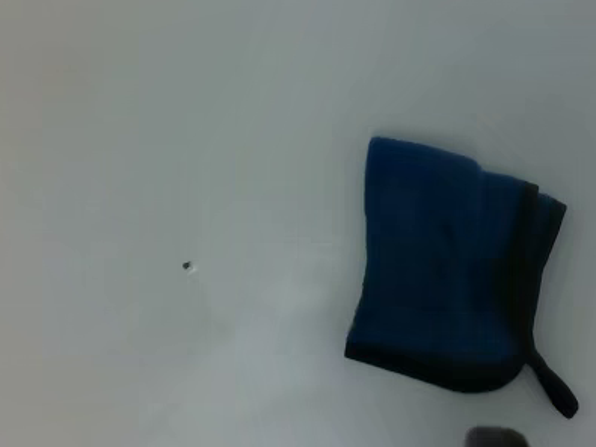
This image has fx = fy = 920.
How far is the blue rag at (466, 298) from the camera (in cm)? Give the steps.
Real size ≈ 11.4 cm
Endpoints: (446, 386), (497, 174)
Size in pixels = √((497 − 446)² + (386 − 174)²) = 218 px
Depth = focal length × real size / size in pixels = 920 × 11.4 / 218 = 48.1 cm
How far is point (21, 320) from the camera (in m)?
0.477
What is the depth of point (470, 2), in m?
0.479
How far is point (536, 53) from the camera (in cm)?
48.2
